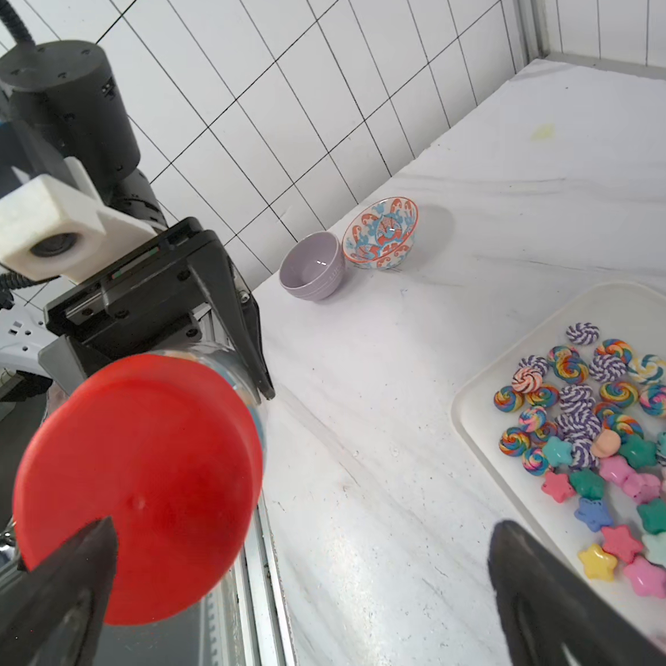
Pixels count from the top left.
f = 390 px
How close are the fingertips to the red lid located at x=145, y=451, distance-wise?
about 0.046 m
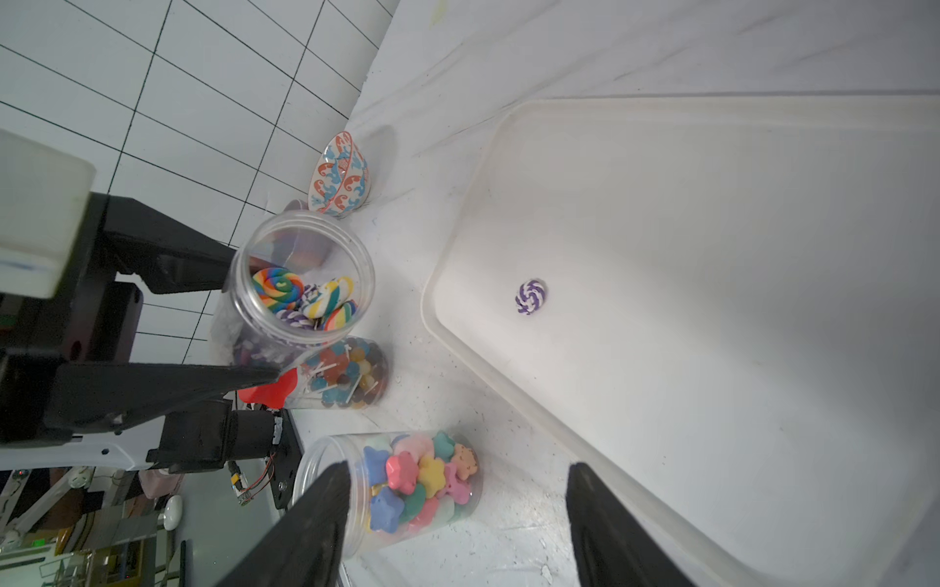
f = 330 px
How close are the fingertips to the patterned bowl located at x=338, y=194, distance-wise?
about 0.420 m
